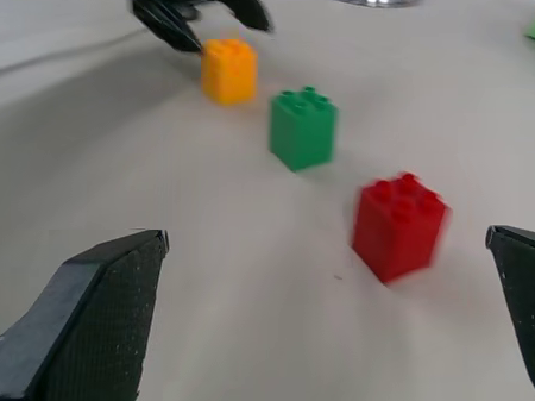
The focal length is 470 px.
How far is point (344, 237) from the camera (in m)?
0.254
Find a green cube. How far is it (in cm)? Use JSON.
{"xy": [303, 116], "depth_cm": 28.6}
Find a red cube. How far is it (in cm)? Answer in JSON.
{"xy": [401, 217], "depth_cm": 21.6}
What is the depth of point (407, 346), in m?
0.200
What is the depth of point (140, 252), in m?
0.088
